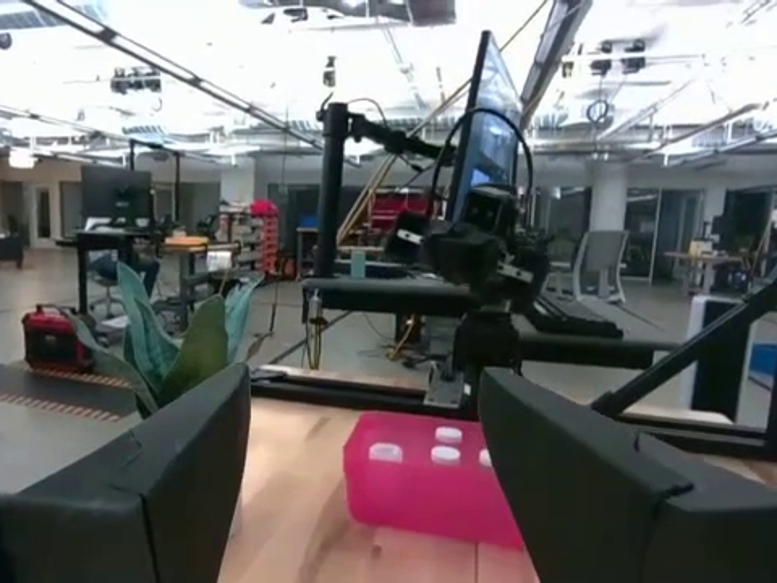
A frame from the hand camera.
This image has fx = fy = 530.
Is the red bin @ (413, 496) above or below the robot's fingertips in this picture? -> below
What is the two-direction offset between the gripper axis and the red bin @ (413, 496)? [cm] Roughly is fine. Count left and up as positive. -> -6, -23
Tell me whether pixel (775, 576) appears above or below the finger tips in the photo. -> below
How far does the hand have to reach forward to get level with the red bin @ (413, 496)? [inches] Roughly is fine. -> 9
